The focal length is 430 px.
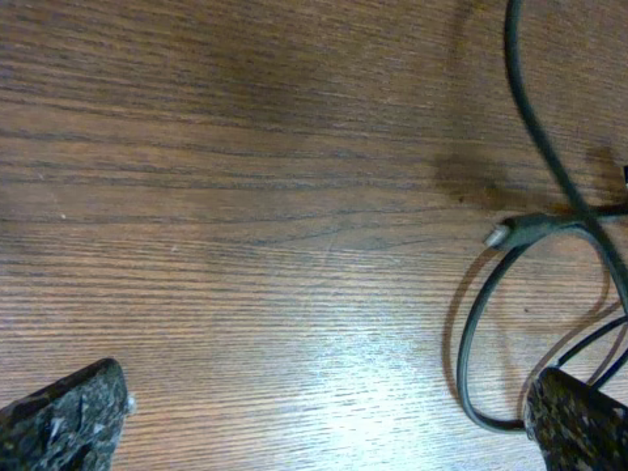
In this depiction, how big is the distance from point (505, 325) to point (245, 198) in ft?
0.409

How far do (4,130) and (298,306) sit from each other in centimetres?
9.2

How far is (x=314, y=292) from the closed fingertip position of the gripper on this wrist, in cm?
5.0

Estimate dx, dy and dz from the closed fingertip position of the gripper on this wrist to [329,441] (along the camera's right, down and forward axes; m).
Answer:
(0.001, 0.046, 0.068)

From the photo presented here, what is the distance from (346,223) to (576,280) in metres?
0.120

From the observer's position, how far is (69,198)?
0.112m

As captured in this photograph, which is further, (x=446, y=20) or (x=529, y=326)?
(x=529, y=326)

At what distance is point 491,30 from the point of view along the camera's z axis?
5.40 inches

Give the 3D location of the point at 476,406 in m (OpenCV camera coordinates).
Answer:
(0.073, 0.077, 0.186)

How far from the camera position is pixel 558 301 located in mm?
185

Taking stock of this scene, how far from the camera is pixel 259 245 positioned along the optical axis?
0.132m

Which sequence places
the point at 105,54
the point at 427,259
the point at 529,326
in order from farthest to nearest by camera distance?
the point at 529,326 → the point at 427,259 → the point at 105,54

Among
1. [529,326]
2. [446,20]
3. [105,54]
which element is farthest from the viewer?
[529,326]

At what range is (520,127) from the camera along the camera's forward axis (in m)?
0.152

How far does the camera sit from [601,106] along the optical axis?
0.162m

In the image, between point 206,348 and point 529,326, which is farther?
point 529,326

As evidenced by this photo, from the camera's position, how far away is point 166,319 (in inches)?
5.09

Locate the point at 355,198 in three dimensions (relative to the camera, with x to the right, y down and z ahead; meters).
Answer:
(0.014, -0.012, 0.138)

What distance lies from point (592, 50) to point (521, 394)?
151 mm

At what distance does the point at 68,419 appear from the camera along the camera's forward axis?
7.6cm

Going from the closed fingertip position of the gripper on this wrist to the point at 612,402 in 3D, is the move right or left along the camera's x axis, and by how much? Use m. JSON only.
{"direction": "right", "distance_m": 0.049}

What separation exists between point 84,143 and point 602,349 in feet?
0.788

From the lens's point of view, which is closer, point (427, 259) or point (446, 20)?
point (446, 20)

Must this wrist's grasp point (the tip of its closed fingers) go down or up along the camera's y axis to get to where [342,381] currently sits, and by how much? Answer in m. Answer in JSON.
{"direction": "down", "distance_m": 0.020}

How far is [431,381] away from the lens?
0.172 m

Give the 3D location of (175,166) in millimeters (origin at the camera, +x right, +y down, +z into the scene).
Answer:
(-37, -19, 118)

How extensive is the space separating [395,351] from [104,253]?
0.106 meters
